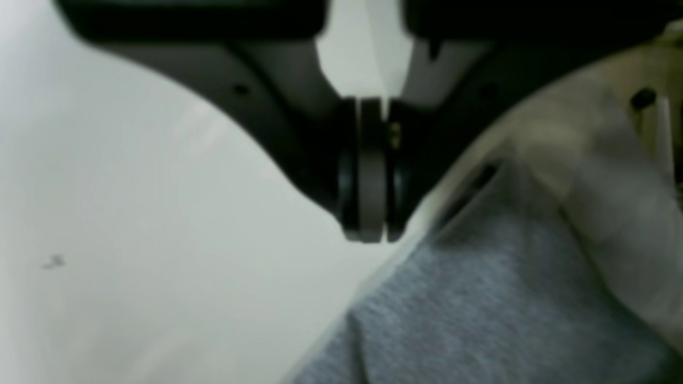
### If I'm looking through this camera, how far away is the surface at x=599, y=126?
About 8.7 inches.

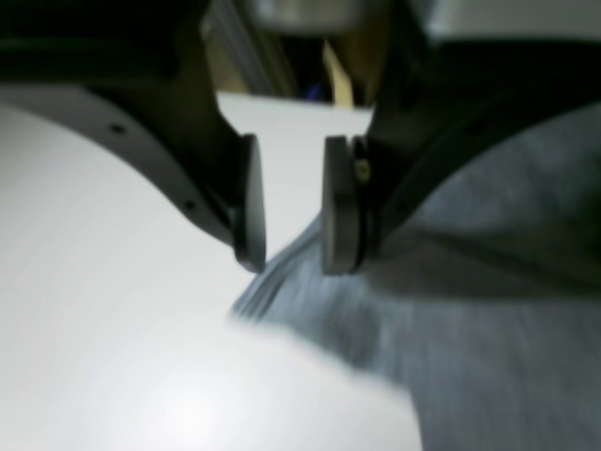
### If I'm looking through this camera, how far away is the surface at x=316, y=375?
About 7.1 inches.

